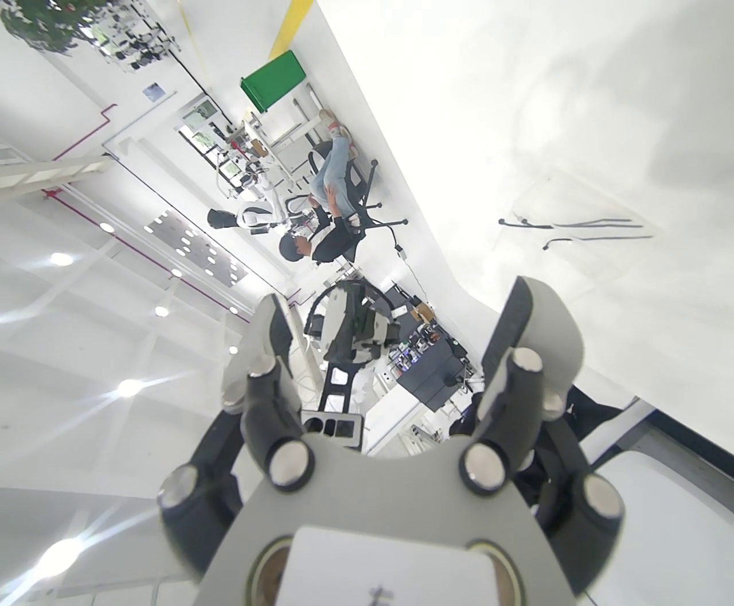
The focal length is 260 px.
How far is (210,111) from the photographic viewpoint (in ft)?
15.43

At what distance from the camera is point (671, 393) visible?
274 millimetres

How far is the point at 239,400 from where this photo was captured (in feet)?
0.26

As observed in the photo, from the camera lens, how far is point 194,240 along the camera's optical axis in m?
5.35

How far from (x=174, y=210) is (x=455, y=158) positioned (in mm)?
6630

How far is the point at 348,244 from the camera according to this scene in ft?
7.58

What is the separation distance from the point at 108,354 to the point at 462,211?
4.94 meters

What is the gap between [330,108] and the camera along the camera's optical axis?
2128 millimetres

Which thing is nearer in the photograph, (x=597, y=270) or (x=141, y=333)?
(x=597, y=270)

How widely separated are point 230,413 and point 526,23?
0.802 ft

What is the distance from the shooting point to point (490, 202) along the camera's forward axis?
11.61 inches

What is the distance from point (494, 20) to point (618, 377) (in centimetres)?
40.4

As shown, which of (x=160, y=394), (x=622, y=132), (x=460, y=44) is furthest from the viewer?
(x=160, y=394)

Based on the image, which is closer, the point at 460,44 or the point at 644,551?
the point at 460,44

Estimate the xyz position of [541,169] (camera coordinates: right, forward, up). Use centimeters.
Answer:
(12.6, 21.0, 9.4)

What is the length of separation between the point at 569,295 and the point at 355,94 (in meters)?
1.89

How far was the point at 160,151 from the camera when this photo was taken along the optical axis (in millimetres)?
4787

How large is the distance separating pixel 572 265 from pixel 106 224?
739.2 centimetres

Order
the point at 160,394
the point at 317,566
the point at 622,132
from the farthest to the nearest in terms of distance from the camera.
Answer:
1. the point at 160,394
2. the point at 622,132
3. the point at 317,566

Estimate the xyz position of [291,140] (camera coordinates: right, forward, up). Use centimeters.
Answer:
(-92.7, 240.6, 134.6)

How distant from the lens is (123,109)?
14.145 feet

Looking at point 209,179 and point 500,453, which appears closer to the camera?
point 500,453

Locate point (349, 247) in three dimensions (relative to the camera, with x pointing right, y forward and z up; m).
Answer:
(-0.359, 2.327, 0.325)
